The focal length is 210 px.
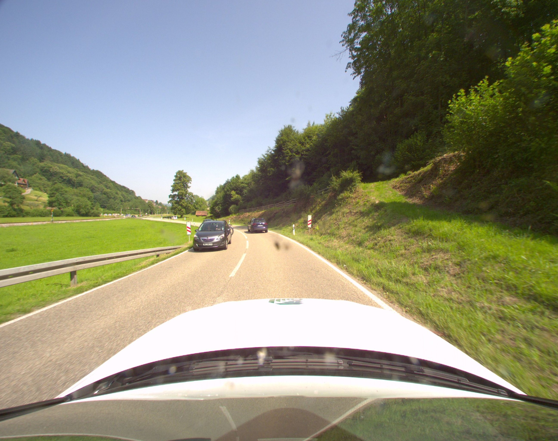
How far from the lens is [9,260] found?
16.9 meters

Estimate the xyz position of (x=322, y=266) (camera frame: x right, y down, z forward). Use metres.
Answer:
(1.26, 1.49, 6.68)

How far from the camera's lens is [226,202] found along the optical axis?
7713cm

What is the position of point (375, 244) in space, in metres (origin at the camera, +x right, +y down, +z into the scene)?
(3.14, 0.85, 7.10)

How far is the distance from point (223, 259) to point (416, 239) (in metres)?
6.81

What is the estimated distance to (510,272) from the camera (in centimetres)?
346

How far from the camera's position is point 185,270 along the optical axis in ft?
22.0

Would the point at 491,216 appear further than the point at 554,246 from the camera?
Yes

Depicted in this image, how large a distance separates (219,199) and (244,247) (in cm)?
6744

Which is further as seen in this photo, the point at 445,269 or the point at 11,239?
the point at 11,239

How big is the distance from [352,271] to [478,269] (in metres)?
2.73

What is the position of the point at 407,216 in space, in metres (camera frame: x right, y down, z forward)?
(4.52, -0.10, 7.56)

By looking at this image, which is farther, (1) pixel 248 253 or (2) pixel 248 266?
(1) pixel 248 253

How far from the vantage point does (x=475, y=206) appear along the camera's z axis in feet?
23.4

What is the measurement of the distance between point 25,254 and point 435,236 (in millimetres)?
30855

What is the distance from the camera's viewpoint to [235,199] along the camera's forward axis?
232 ft

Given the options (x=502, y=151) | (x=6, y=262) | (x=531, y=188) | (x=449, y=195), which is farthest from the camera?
(x=6, y=262)

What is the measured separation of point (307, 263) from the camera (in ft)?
23.8

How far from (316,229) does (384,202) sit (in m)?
5.63

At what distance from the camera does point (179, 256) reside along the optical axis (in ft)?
31.0

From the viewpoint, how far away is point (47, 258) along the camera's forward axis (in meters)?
17.9

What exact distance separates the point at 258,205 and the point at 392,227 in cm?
5003

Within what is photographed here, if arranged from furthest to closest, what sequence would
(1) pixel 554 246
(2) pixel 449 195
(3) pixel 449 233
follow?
(2) pixel 449 195 → (3) pixel 449 233 → (1) pixel 554 246
